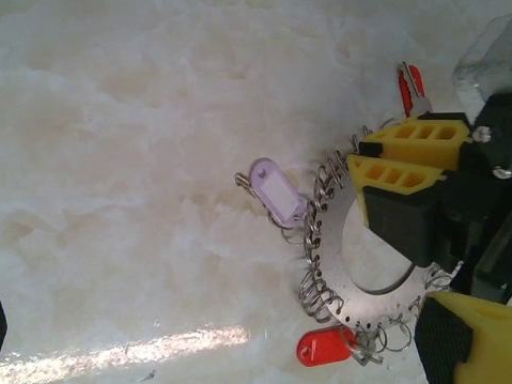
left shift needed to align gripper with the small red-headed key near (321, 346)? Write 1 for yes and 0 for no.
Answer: 0
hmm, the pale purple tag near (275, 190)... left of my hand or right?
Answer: Right for the pale purple tag near (275, 190).
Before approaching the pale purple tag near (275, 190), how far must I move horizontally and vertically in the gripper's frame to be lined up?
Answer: The gripper should go 1.6 inches to the right and 2.5 inches down.
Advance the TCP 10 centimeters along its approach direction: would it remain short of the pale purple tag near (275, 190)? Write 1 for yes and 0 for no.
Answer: 1
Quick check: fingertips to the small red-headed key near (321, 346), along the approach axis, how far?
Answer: Still 5.1 inches.
